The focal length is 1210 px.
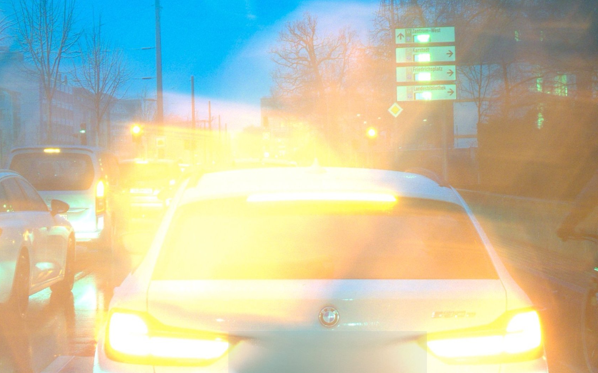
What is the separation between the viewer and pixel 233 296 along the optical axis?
4273 millimetres

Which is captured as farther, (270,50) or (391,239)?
(270,50)

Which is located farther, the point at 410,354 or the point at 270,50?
the point at 270,50

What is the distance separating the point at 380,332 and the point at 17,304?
274 inches

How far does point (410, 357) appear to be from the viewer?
4249 mm

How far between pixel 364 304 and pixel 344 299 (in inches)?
2.8

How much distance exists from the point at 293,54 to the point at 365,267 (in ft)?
105

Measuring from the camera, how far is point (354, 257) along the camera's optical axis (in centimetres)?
429

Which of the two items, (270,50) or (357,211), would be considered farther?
(270,50)

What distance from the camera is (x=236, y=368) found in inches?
166

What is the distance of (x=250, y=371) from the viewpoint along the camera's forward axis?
4253 millimetres

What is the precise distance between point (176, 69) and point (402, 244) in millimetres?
57466

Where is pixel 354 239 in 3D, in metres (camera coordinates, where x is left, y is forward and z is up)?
(-0.19, 4.27, -0.19)

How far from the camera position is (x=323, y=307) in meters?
4.23

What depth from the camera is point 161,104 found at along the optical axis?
2409 inches

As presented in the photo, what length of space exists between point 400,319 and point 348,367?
0.25 m

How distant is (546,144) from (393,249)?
25599 mm

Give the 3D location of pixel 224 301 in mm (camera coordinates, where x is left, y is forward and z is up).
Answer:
(263, 4281, -406)

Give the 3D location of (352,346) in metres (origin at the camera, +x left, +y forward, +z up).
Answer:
(-0.19, 4.25, -0.56)

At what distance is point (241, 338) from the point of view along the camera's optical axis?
13.9ft

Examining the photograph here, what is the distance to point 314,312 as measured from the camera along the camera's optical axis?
13.9 ft
